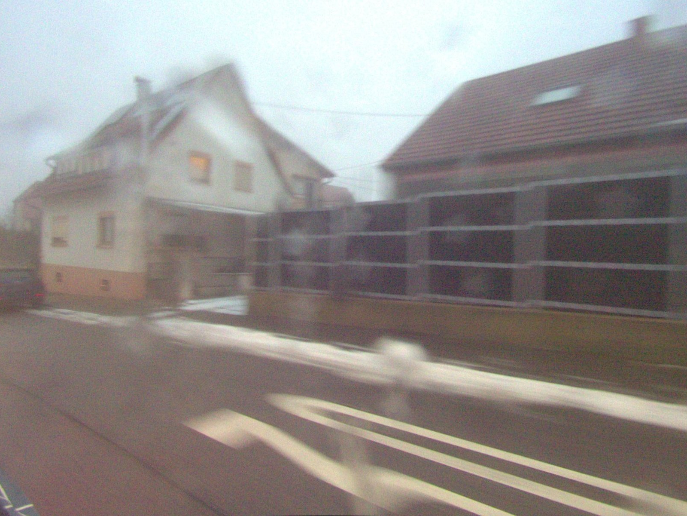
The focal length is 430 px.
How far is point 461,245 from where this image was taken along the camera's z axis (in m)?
7.15

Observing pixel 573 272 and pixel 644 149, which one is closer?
pixel 573 272

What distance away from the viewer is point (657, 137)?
31.8ft

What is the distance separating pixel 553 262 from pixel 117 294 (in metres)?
15.4

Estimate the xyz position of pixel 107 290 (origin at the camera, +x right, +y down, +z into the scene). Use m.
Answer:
(-9.45, 1.28, 16.80)

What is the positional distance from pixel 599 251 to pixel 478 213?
1806 millimetres

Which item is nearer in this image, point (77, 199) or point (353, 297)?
point (353, 297)

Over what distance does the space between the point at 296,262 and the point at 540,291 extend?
5046 mm

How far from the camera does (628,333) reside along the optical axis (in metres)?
5.59

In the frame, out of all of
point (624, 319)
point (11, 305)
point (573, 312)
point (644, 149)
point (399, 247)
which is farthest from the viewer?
point (11, 305)

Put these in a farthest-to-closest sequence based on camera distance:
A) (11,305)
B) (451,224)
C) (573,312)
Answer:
(11,305)
(451,224)
(573,312)

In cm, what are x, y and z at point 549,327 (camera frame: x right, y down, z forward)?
(294, 96, 624)

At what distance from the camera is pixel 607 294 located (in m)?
5.87

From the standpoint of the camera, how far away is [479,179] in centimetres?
1360

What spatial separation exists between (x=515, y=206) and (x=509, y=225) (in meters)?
0.29

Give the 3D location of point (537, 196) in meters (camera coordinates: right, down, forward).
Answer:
(2.87, -0.89, 6.45)

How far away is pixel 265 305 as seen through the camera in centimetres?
997

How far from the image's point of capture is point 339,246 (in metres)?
8.79

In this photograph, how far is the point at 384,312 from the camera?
798 centimetres

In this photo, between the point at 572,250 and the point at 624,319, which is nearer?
the point at 624,319

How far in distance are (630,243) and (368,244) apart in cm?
417

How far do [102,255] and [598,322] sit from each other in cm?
1737

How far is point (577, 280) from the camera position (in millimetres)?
6071
